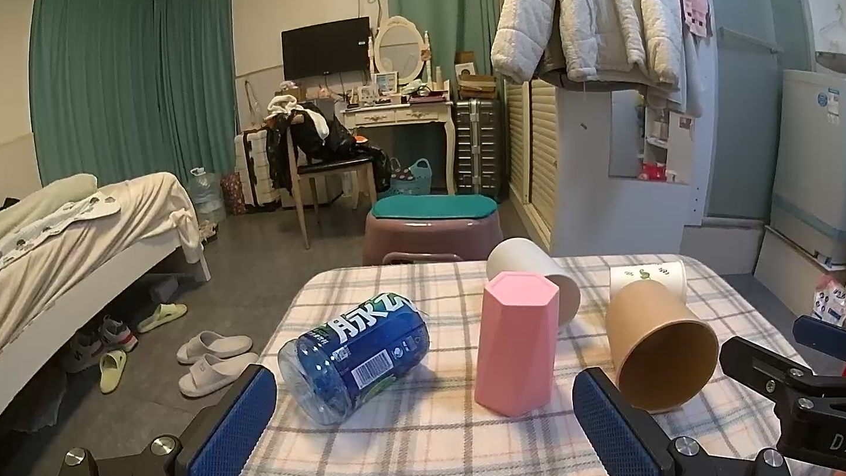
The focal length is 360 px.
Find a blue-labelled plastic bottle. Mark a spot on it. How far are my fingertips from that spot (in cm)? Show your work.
Where the fingertips would meet: at (422, 360), depth ≈ 13.1 cm
Blue-labelled plastic bottle: at (357, 357), depth ≈ 24.7 cm
Forward = object depth - fingertip depth = 24.7 - 13.1 = 11.6 cm
Right of the fingertips ≈ -4.6 cm
Down from the fingertips ≈ 3.0 cm
Total distance = √(forward² + right² + down²) = √(11.6² + (-4.6)² + 3.0²) = 12.8 cm
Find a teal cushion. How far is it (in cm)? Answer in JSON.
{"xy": [435, 207], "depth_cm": 87.3}
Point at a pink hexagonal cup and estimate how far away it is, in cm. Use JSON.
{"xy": [513, 343], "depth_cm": 23.3}
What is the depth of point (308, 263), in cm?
175.4
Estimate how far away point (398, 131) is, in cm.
247.7
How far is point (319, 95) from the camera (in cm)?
252.9
